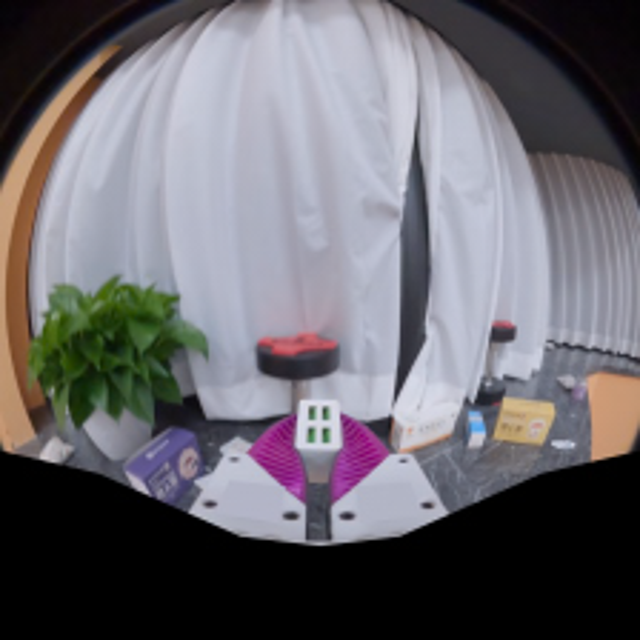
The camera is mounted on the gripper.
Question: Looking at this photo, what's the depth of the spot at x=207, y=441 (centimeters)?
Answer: 52.5 centimeters

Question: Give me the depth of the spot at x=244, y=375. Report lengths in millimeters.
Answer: 554 millimeters

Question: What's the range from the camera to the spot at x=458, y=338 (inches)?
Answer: 21.2 inches

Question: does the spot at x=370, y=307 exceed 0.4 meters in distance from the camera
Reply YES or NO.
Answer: YES

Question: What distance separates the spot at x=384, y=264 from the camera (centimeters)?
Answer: 48.4 centimeters

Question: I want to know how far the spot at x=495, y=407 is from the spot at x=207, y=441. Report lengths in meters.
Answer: 0.870 meters

